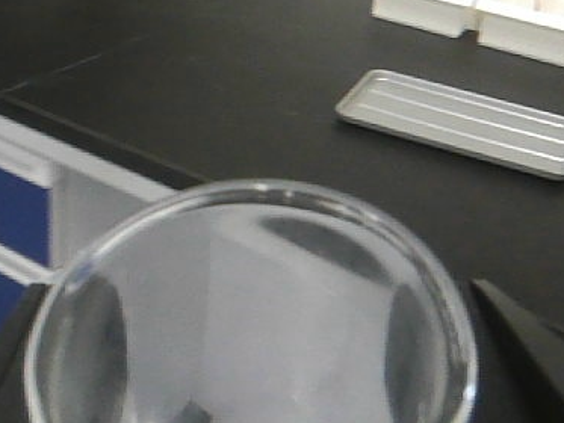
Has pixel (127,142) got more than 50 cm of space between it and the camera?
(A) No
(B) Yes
B

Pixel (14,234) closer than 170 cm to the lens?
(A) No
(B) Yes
B

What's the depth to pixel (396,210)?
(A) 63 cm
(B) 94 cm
A

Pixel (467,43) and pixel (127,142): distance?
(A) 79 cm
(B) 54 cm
B

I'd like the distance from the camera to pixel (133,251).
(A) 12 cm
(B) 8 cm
A

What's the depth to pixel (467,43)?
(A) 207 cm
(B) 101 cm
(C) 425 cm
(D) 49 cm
B

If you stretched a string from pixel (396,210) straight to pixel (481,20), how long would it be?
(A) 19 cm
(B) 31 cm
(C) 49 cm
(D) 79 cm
C

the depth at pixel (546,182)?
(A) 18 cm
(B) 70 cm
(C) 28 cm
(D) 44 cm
B

